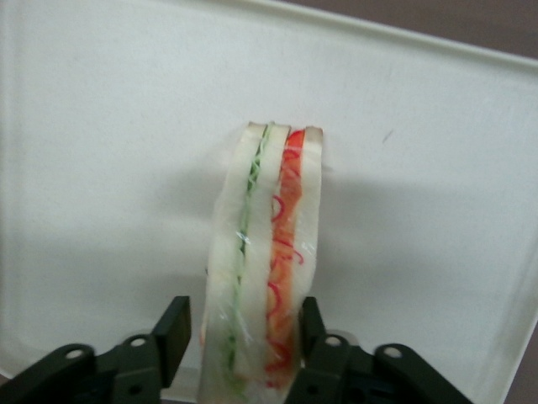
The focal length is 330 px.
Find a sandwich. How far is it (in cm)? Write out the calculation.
Pixel: (265, 252)
Endpoints: (207, 261), (315, 270)
Span in pixels = sqrt((315 - 207)^2 + (270 - 261)^2) = 108 px
Actual span ≈ 4.8 cm
Depth = focal length * actual span / span in pixels = 330 * 4.8 / 108 = 14.7 cm
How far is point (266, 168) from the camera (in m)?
0.156
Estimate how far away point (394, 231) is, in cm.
22.0
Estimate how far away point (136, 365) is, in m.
0.100
